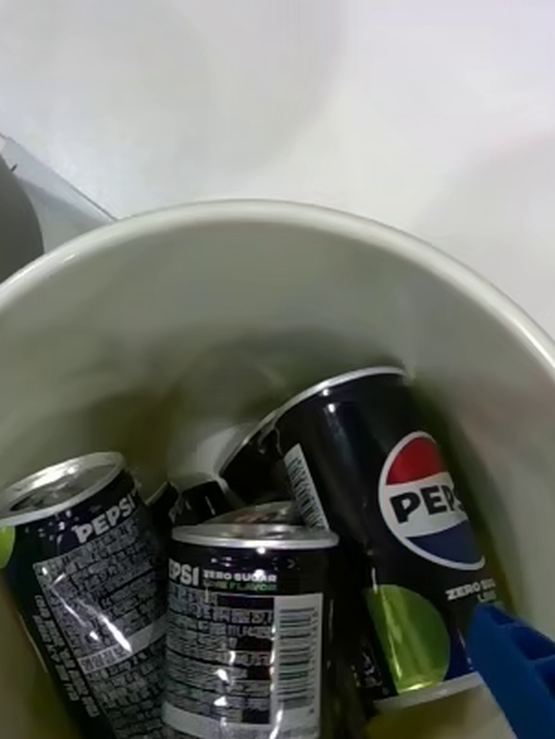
Q: Distance of point (113,693) from the lens? A rough figure will do. Write numbers in words.
A: twenty-two centimetres
Q: Is it more than 8.8 centimetres from the camera to the can near (247,710)? Write 1 for yes and 0 for no.
A: 1
Q: How far back from the lens is point (458,587)? A rough figure will do. Write numbers in words.
A: twenty-three centimetres
Q: If I drew a straight line from point (392,252) to the can near (247,710), how long would it be? A rough figure will do. Write numbers in words.
A: fourteen centimetres
Q: How much distance separates the camera from point (96,265)? A rough figure will do. Write numbers in words.
A: twenty-two centimetres
Q: What distance is point (392,252) from the camera at? A rough figure will do. Write numbers in words.
A: twenty-one centimetres
Q: Tell me how far into the scene point (35,302) sits, measured from the camera. A rough figure will do. Write numbers in words.
A: twenty-one centimetres
Q: Work out how far point (46,311) is from the camera's viewpoint. A rough figure will do. Write numbers in words.
A: twenty-two centimetres
